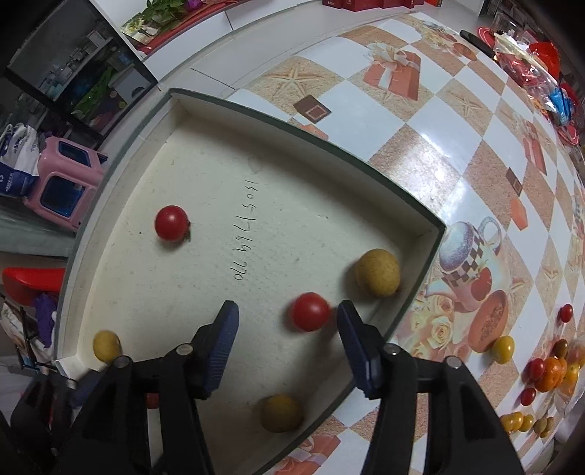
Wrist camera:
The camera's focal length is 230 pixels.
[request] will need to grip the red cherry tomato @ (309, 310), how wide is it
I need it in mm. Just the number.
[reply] 21
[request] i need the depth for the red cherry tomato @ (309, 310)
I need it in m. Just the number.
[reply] 0.113
